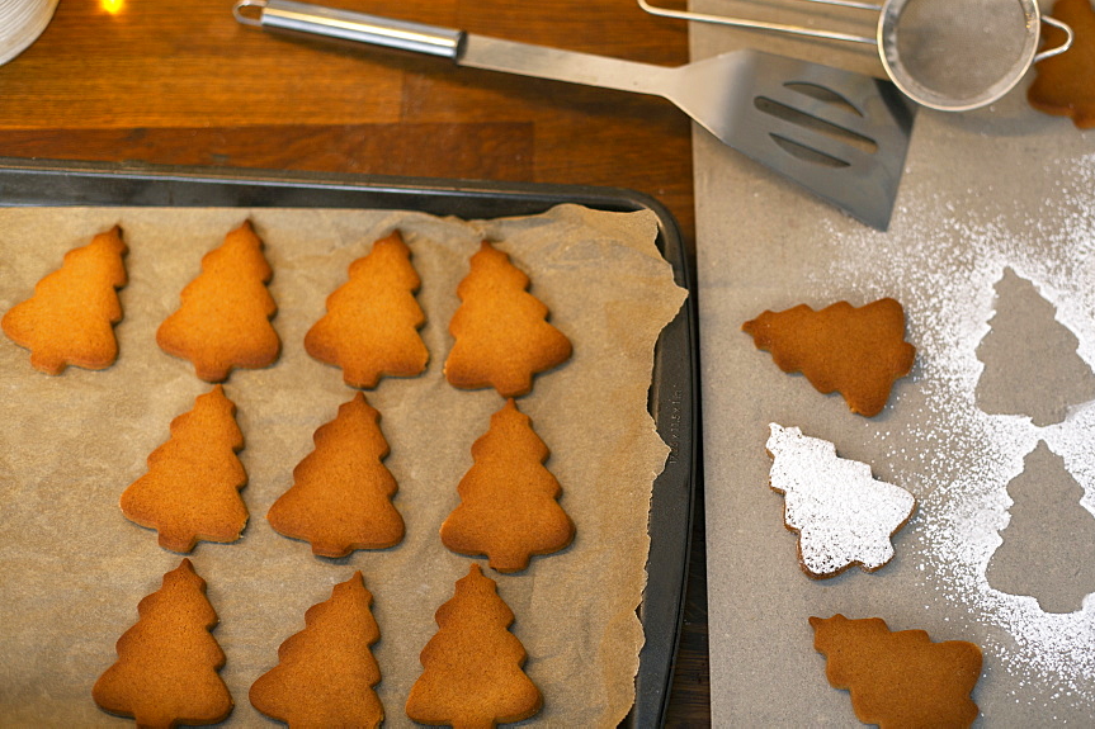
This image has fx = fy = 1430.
1. Based on this photo, what's the distance between the powdered sugar dusted cookie at pixel [834, 505] and the gingerbread tree cookie at pixel [840, 349]?
A. 16.4 centimetres
B. 7.7 centimetres
B
2. How far from the camera would you say the gingerbread tree cookie at pixel [840, 349] is?
A. 70.2 centimetres
B. 42.9 centimetres
A
3. Tell me the distance from the viewpoint to pixel [852, 207].
A. 106.2 centimetres
B. 153.5 centimetres
C. 73.4 centimetres
C
